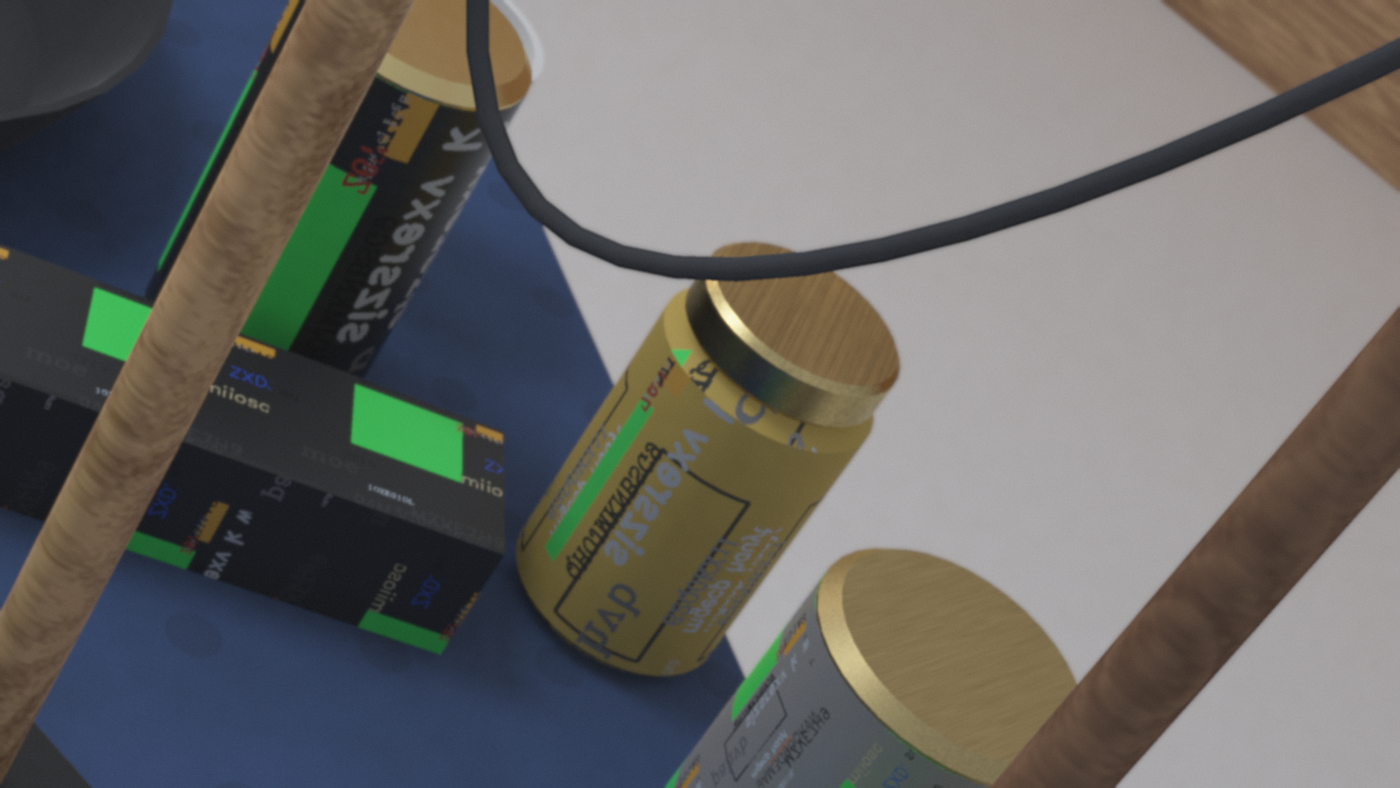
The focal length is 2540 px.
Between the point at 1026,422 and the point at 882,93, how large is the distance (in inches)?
20.08

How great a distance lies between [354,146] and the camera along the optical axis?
2.130 feet

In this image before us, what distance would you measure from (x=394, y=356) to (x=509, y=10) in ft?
0.365

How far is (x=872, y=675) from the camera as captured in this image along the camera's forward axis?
1.859 ft

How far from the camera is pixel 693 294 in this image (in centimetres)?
65.8

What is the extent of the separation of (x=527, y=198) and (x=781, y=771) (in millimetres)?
208

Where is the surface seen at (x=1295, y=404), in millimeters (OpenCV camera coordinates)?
(603, 11, 2569)

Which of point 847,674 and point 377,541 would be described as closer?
point 847,674

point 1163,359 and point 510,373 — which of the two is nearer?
point 510,373

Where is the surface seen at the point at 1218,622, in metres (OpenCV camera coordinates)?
(0.074, 0.033, 0.363)

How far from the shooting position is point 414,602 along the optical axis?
658 mm

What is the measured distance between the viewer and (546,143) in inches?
86.82

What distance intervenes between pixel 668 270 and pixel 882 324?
0.910ft

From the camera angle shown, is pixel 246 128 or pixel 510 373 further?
pixel 510 373

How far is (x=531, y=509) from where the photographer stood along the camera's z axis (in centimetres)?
73.8

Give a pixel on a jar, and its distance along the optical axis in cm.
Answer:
[705,464], 65.5 cm

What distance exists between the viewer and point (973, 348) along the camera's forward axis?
2.316 m

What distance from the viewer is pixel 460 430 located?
67.9 centimetres
